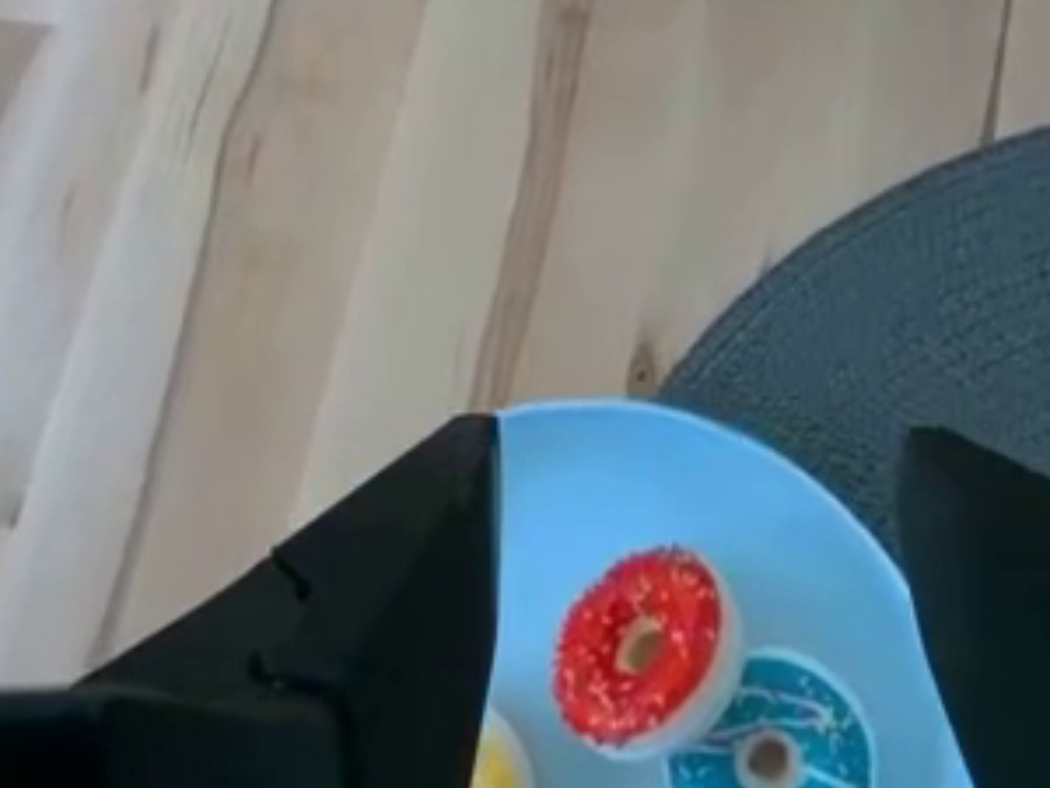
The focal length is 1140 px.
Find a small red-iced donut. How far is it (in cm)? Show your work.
Pixel: (652, 628)
Opposite edges: (647, 551), (647, 758)
Size in pixels = 758 - 551 = 207 px
True size ≈ 4.7 cm
Depth = focal length * true size / size in pixels = 1140 * 4.7 / 207 = 25.9 cm
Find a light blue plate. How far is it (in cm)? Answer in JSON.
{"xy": [628, 478], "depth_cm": 29.6}
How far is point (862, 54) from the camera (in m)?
0.323
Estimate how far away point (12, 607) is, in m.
0.330
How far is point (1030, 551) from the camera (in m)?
0.081
